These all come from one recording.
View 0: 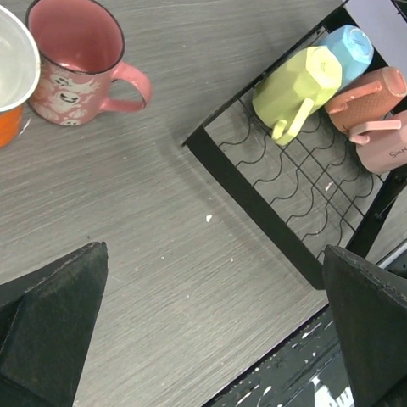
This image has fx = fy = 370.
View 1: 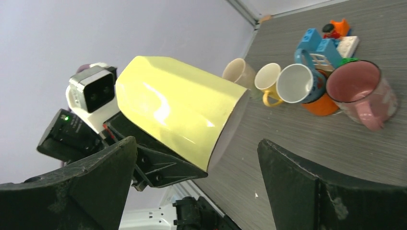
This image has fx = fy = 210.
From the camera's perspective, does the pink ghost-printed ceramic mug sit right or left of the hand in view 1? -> right
